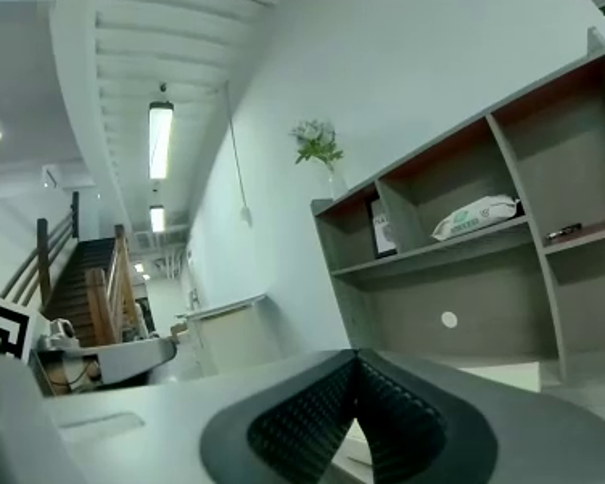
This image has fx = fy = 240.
1. i need the depth for the spot at pixel (x=325, y=145)
Use cm.
approx. 78.6cm
2. i need the depth for the spot at pixel (x=227, y=97)
Use cm.
approx. 199.9cm
3. i need the depth for the spot at pixel (x=348, y=76)
Use cm.
approx. 78.1cm
4. i need the depth for the spot at pixel (x=396, y=187)
Use cm.
approx. 61.3cm
5. i need the depth for the spot at pixel (x=279, y=258)
Use cm.
approx. 145.5cm
6. i need the depth for the spot at pixel (x=372, y=270)
Use cm.
approx. 81.4cm
7. How far from the camera would you say the spot at pixel (x=227, y=21) is? Use cm.
approx. 139.4cm
8. Straight-line distance, the spot at pixel (x=227, y=21) to the spot at pixel (x=372, y=270)? Use cm.
approx. 195.9cm
